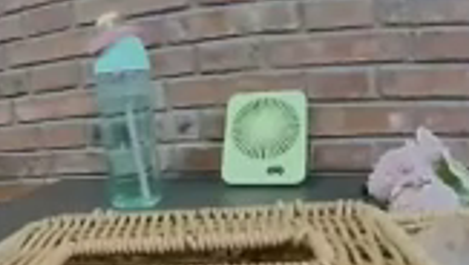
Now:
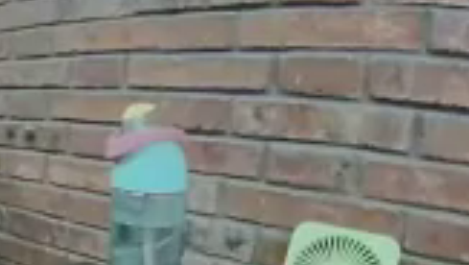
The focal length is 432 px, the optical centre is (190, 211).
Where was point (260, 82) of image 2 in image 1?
[182, 0]
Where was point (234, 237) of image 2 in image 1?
[183, 122]
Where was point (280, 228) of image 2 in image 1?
[216, 106]
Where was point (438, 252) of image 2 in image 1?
[333, 95]
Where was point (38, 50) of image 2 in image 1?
out of view
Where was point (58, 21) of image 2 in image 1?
out of view
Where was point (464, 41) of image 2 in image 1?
out of view
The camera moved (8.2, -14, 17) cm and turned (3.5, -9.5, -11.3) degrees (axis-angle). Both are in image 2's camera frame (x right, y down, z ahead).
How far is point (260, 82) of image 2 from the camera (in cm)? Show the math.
Match in image 1: (182, 0)
Lens distortion: too large to triangulate
Depth ~ 56.5 cm
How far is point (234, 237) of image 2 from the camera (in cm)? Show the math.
Match in image 1: (183, 122)
Lens distortion: small
With the camera's turn undone = (183, 122) rotated by (-3.5, 9.5, 11.3) degrees = (270, 155)
Disparity in y = 155 - 237 = -82 px
Pixels from centre = 155 - 211 = -56 px
Depth = (focal length * move down - pixels from centre * move ahead) / disparity = (432 * (-14) - (-56) * 17) / (-82) = (-6048 - (-952)) / (-82) = -5096 / (-82) = 62.1 cm
